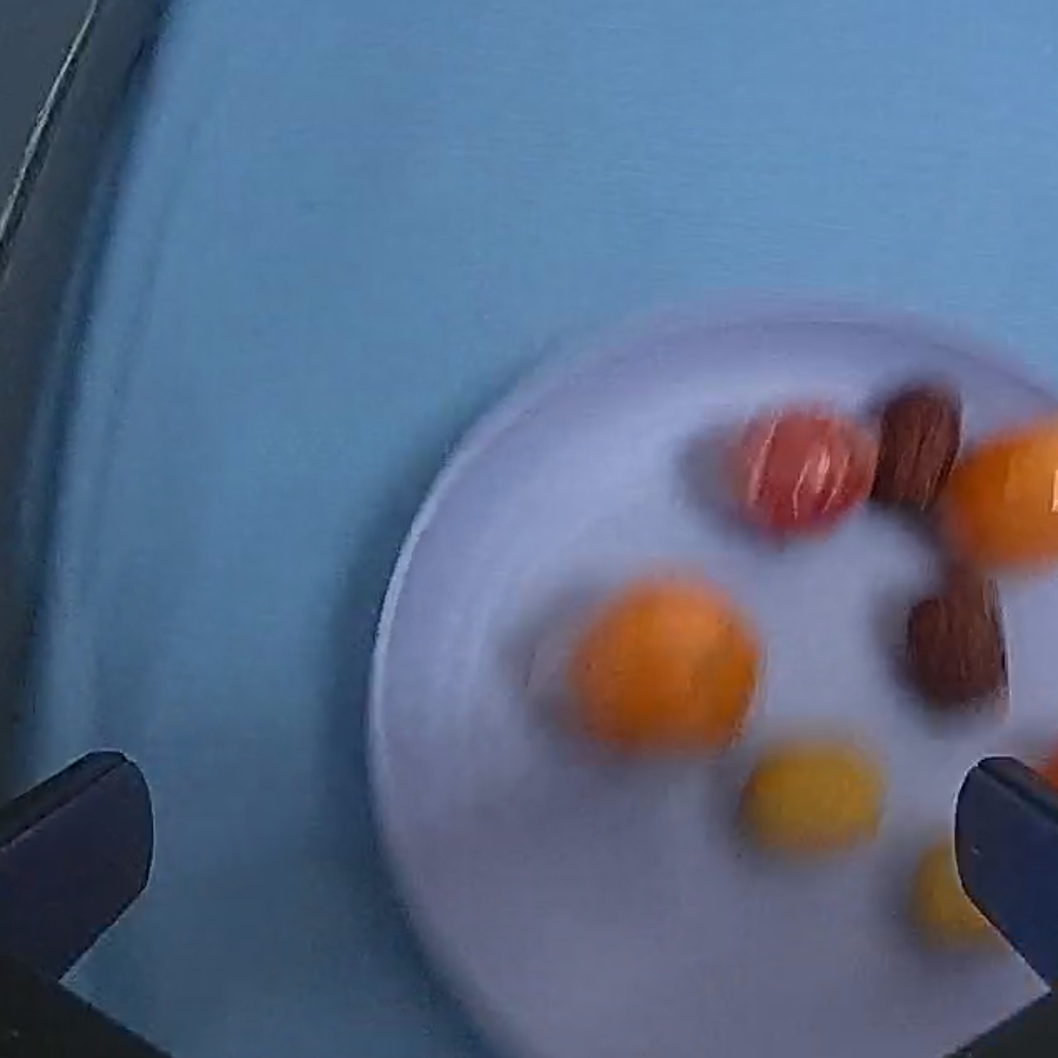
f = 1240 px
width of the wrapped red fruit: 3.3 centimetres
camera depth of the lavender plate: 25.0 centimetres
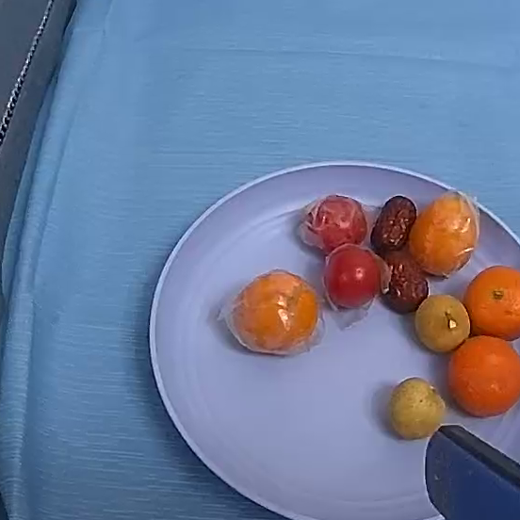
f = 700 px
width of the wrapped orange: 4.1 centimetres
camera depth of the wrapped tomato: 32.2 centimetres
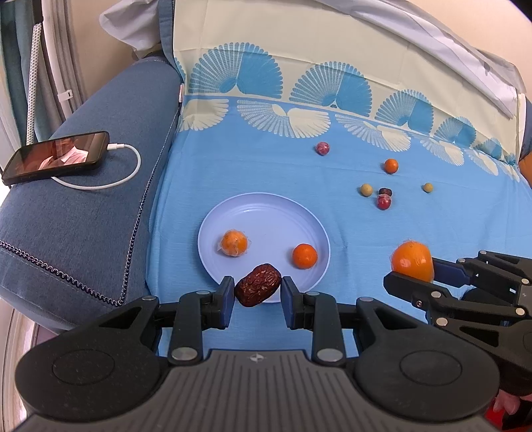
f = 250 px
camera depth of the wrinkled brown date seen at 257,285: 14.2 centimetres
